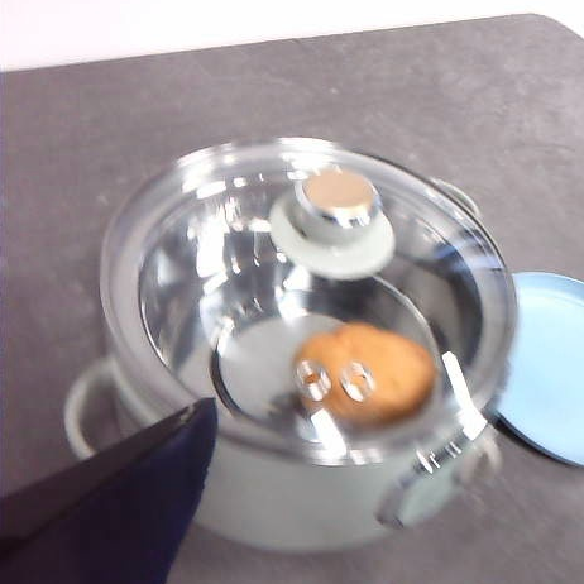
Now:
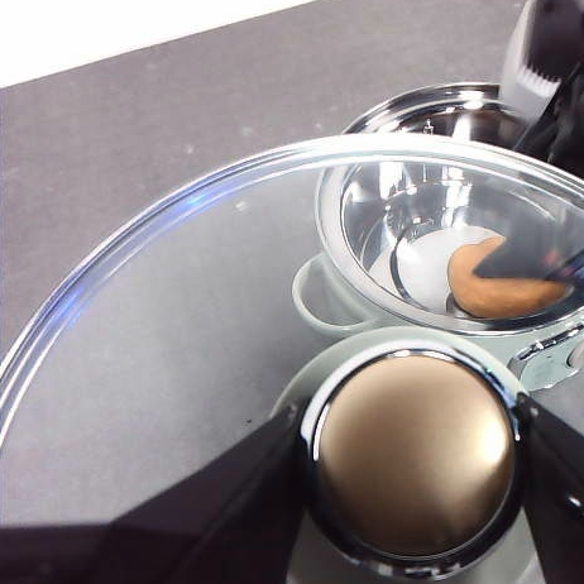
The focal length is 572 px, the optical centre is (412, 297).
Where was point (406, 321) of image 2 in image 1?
[247, 451]
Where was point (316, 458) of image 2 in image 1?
moved
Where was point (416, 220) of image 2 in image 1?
[244, 306]
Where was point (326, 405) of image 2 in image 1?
moved
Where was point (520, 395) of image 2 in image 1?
moved
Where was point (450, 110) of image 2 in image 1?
[284, 179]
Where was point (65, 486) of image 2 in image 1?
out of view
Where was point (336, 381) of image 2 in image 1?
moved
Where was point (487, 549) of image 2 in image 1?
moved
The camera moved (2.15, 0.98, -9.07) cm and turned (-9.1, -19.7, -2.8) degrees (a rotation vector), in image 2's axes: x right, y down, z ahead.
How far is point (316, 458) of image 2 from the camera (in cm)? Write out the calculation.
Match in image 1: it moved, so can't triangulate
Depth: about 10.6 cm
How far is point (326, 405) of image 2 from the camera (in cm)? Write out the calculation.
Match in image 1: it moved, so can't triangulate
Depth: about 10.9 cm
